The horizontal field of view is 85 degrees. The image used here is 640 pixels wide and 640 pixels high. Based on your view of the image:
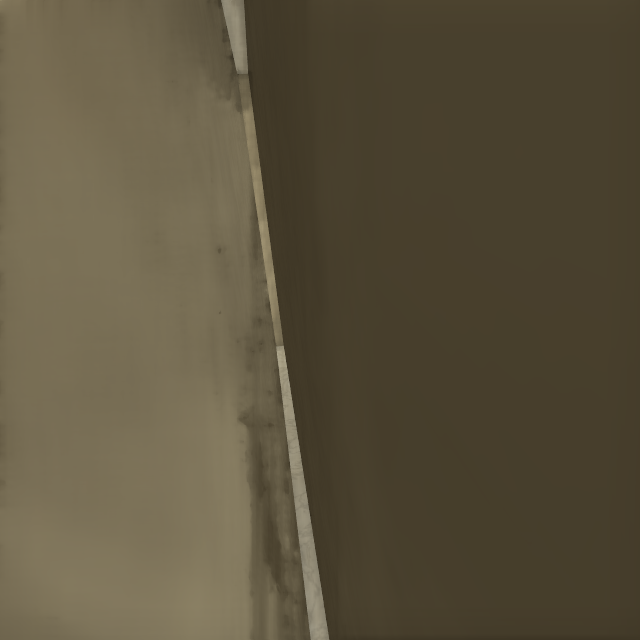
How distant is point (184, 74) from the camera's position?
30.5 centimetres

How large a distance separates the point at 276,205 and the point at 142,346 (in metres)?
1.050

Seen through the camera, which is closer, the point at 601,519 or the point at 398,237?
the point at 601,519

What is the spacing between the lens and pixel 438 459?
0.122 meters

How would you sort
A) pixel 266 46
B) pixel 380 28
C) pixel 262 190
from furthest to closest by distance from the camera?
pixel 262 190 → pixel 266 46 → pixel 380 28

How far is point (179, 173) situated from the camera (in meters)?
0.232

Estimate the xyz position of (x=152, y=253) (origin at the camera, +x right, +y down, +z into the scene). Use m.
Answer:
(-0.075, -0.030, 0.155)

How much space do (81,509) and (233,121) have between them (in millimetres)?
1274

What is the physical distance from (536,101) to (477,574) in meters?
0.124

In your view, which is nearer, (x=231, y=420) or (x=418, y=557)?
(x=418, y=557)

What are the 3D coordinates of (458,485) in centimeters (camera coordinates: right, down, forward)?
(4.4, 5.2, 10.9)

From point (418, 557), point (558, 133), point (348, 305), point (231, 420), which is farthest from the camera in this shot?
point (231, 420)

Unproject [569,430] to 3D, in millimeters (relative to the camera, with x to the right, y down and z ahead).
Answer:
(45, 20, 63)

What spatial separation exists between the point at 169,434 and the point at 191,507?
0.139 ft

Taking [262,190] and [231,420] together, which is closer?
[231,420]

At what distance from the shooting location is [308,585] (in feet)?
7.010

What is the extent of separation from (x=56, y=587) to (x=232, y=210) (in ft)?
1.995

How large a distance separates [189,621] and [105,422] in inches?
4.02

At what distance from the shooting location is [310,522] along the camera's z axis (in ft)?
8.154

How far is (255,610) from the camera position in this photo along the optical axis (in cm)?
29.4

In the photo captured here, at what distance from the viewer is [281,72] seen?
44.8 cm

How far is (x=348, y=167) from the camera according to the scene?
0.615 ft

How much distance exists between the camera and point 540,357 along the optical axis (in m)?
0.067
